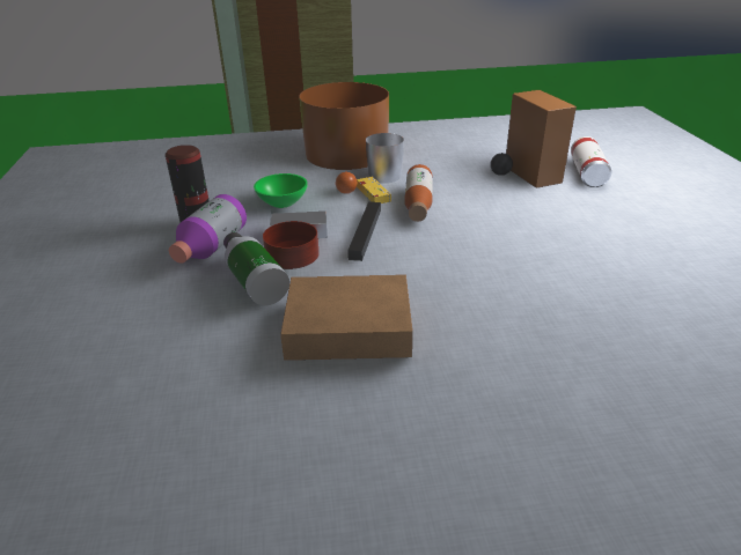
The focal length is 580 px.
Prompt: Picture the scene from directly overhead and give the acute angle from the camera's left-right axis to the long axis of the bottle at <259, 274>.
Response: 59°.

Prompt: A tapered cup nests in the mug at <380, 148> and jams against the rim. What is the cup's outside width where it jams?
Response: 7.0 cm.

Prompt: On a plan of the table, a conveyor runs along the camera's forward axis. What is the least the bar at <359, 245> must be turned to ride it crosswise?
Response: 79°.

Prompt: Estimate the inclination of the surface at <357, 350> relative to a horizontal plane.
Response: 90°.

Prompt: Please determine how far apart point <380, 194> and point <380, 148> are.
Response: 9.7 cm.

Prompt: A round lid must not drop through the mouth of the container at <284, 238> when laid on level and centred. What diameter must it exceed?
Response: 8.0 cm.

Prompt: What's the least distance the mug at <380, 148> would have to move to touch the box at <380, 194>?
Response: 0.9 cm.

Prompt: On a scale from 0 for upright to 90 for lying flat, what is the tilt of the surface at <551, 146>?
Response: 0°.

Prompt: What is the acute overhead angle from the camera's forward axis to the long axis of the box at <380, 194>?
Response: 23°.

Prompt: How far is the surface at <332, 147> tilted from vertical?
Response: 2°.

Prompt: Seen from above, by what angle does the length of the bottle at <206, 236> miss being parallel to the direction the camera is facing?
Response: 21°.

